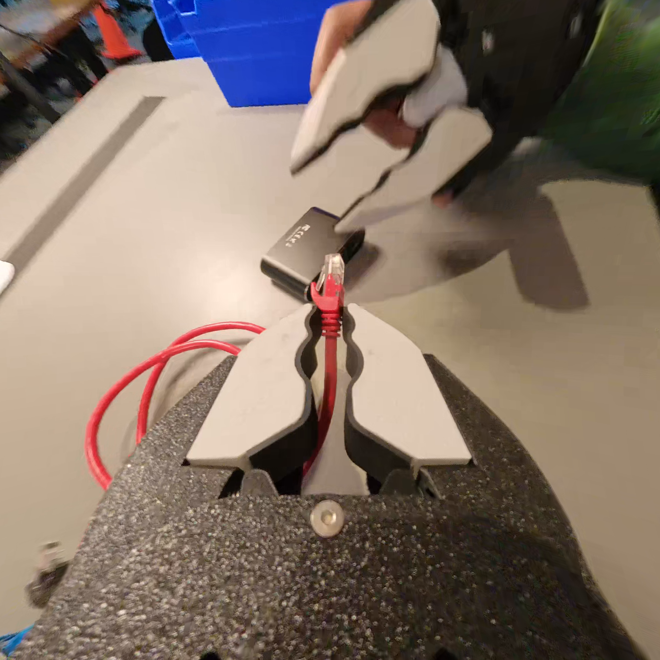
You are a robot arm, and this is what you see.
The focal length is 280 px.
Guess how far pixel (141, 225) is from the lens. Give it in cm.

~30.1 cm

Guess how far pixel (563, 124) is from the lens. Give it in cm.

~20.9 cm

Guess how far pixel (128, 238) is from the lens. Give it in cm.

~29.6 cm

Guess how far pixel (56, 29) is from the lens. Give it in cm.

~124.3 cm

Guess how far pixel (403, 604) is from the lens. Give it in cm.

~4.0 cm

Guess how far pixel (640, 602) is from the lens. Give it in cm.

~11.9 cm

